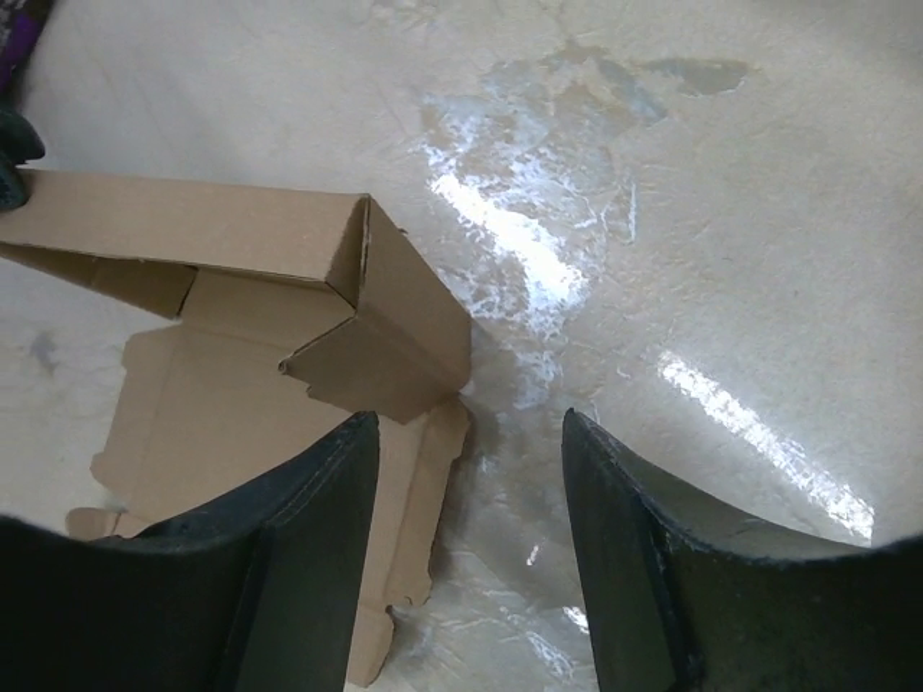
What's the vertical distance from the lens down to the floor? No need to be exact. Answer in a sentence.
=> The camera is 190 mm above the floor.
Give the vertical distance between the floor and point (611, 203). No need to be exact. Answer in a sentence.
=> Point (611, 203) is 0 mm above the floor.
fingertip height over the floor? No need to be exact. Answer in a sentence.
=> To bring its tips level with the floor, the hand must descend 47 mm.
